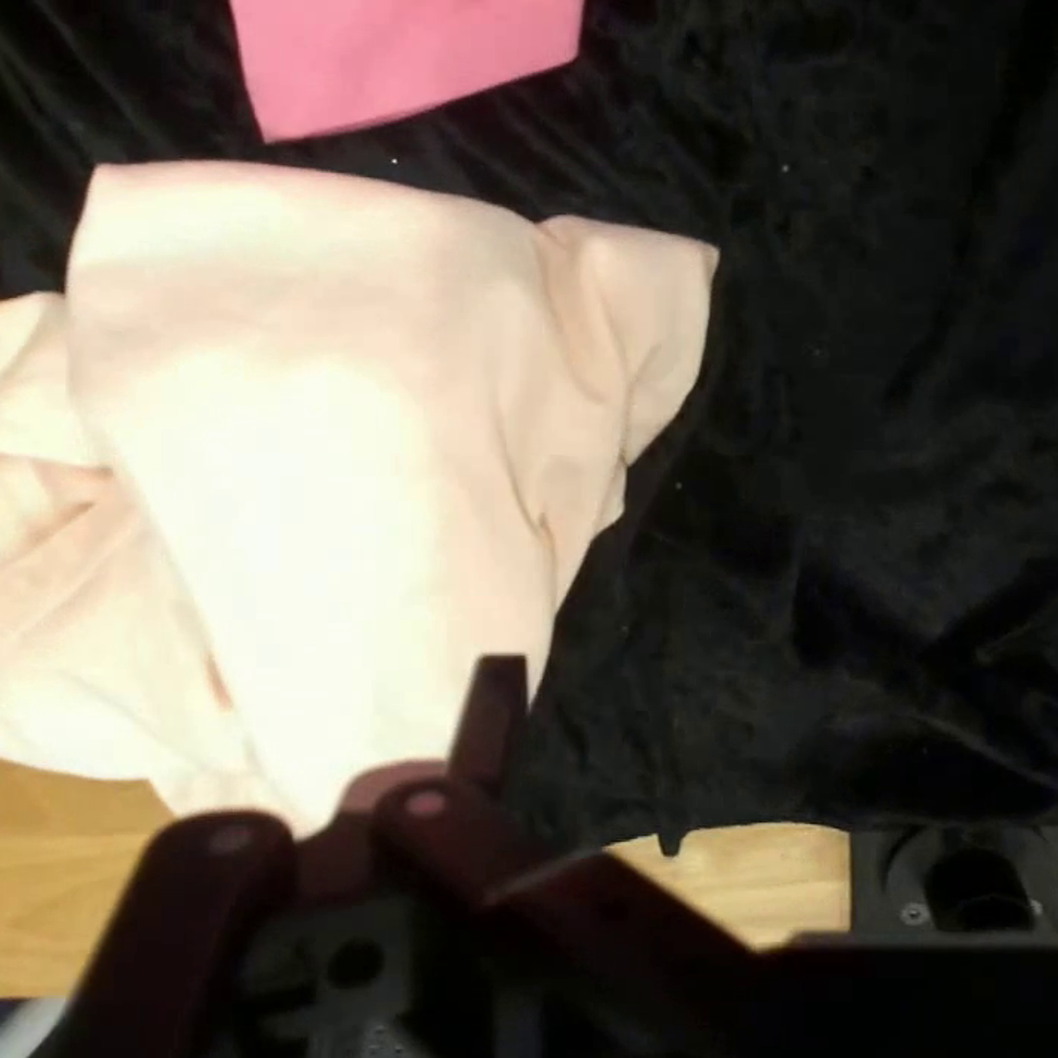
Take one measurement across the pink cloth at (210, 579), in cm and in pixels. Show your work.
True size ≈ 18.3 cm
Edge pixels: (169, 803), (286, 168)
Apparent size = sqrt((286 - 169)^2 + (803 - 168)^2) = 646 px
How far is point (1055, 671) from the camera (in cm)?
34.2
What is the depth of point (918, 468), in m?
0.319
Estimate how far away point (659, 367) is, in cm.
29.1
